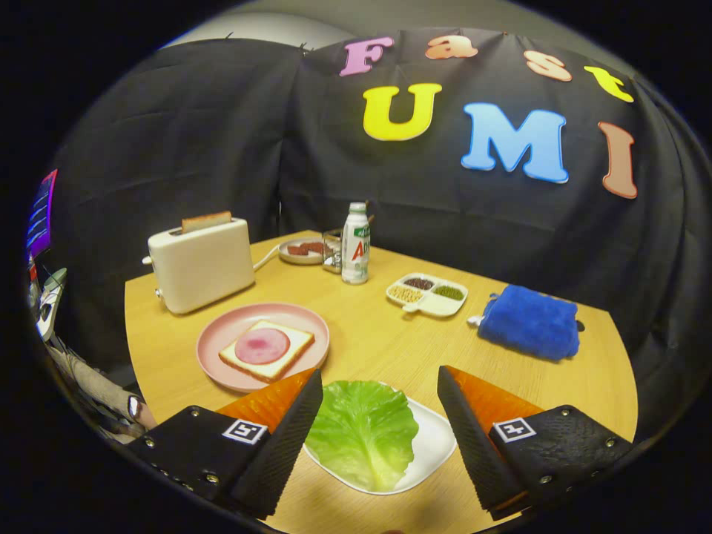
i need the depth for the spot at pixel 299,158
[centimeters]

97.0 centimeters

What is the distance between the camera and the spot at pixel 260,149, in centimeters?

95.1 centimeters

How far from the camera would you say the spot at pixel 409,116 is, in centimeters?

63.1 centimeters

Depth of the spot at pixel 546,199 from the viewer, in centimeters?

49.8 centimeters

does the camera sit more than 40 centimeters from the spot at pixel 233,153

Yes

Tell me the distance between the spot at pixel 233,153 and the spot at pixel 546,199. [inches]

47.0 inches

